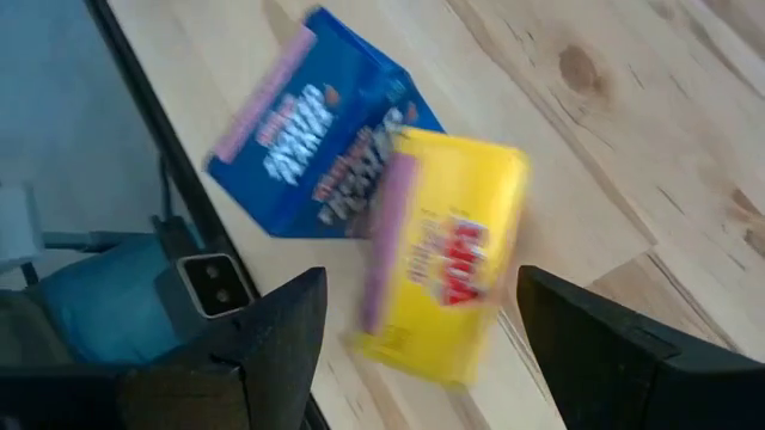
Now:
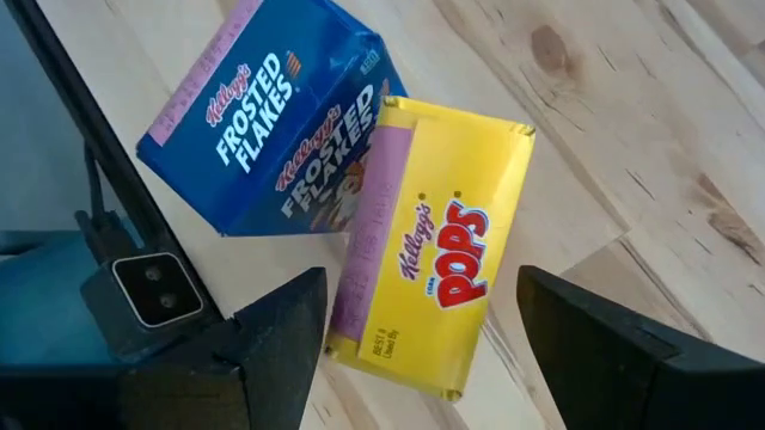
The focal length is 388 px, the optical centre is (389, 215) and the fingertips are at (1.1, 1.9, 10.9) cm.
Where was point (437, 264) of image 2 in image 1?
[442, 271]
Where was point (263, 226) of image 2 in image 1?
[306, 230]
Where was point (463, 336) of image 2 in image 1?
[465, 333]
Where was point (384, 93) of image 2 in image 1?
[409, 117]
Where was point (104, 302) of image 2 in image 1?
[172, 295]
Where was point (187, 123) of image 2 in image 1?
[243, 143]
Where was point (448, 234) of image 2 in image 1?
[452, 245]
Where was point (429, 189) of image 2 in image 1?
[435, 207]
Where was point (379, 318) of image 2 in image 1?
[391, 316]
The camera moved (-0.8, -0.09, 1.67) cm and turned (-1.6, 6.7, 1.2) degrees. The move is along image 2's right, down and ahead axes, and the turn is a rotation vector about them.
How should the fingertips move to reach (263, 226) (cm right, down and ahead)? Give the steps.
Same point in image 1: (306, 230)
Lens distortion: small
Without the rotation = (306, 230) rotated by (1.6, -6.7, -1.2) degrees = (257, 222)
Disparity in x = 257 - 263 = -6 px, too small to triangulate
Estimated depth ≈ 12.8 cm
Right of the camera = (x - centre x) · depth / focal length = (263 - 389) · 12.8 / 388 = -4.2 cm
Down from the camera = (y - centre y) · depth / focal length = (226 - 215) · 12.8 / 388 = 0.4 cm
Offset = (right, down, depth) - fingertips = (-4.2, 0.4, 12.8) - (1.1, 1.9, 10.9) = (-5.3, -1.5, 1.9) cm
Would the fingertips close on that exact spot? no
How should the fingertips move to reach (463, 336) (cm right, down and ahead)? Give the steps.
Same point in image 1: (465, 333)
Lens distortion: small
Without the rotation = (465, 333) rotated by (1.6, -6.7, -1.2) degrees = (421, 318)
Disparity in x = 421 - 463 = -42 px
Pixels from centre = 421 - 389 = 32 px
Depth = (focal length · move right - pixels from centre · move ahead) / disparity = (388 · (-0.8) - 32 · 1.67) / (-42) = (-310.4 - 53.44) / (-42) = -363.84 / (-42) = 8.7 cm
Right of the camera = (x - centre x) · depth / focal length = (463 - 389) · 8.7 / 388 = 1.7 cm
Down from the camera = (y - centre y) · depth / focal length = (336 - 215) · 8.7 / 388 = 2.7 cm
Offset = (right, down, depth) - fingertips = (1.7, 2.7, 8.7) - (1.1, 1.9, 10.9) = (0.6, 0.8, -2.2) cm
Would the fingertips close on that exact spot? yes
